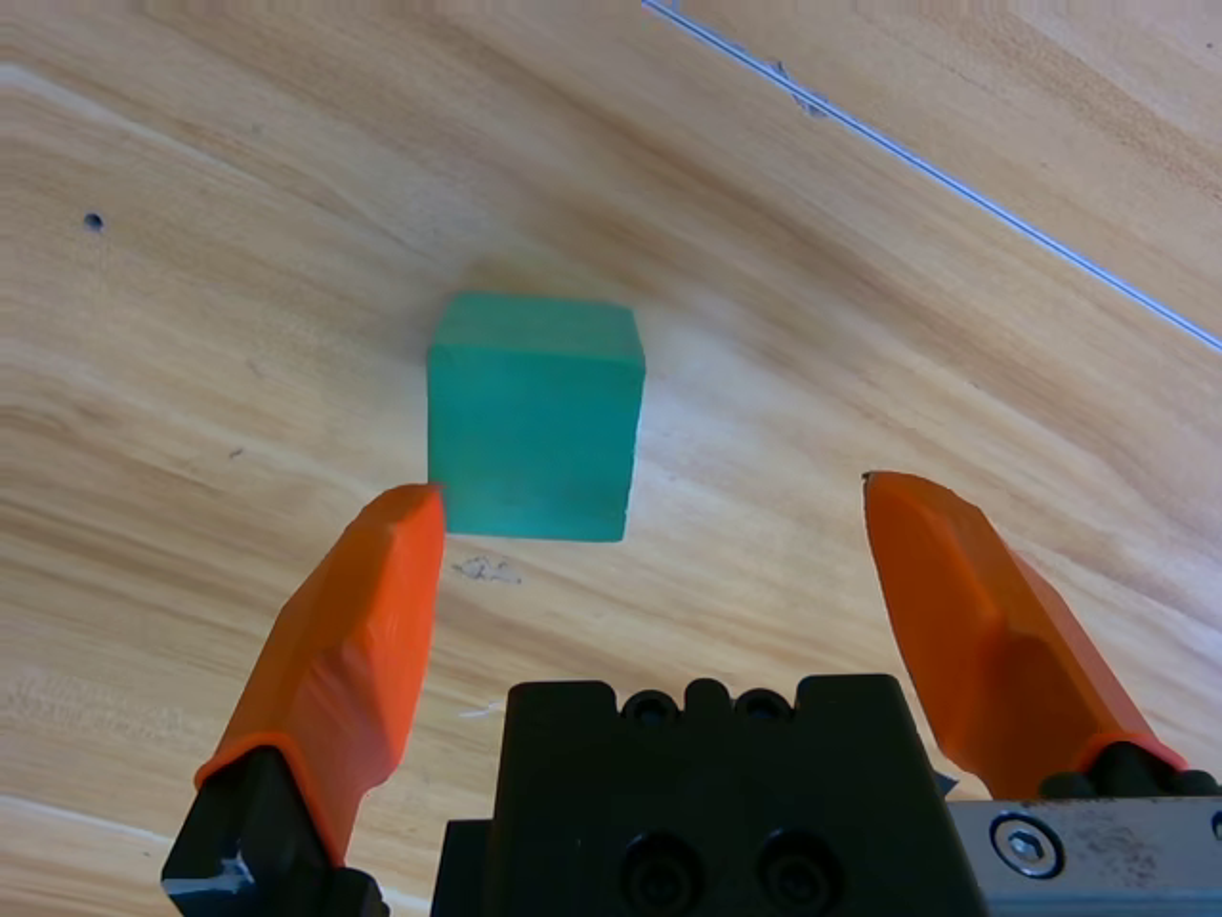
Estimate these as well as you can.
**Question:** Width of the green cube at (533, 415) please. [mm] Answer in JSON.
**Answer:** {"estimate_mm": 41}

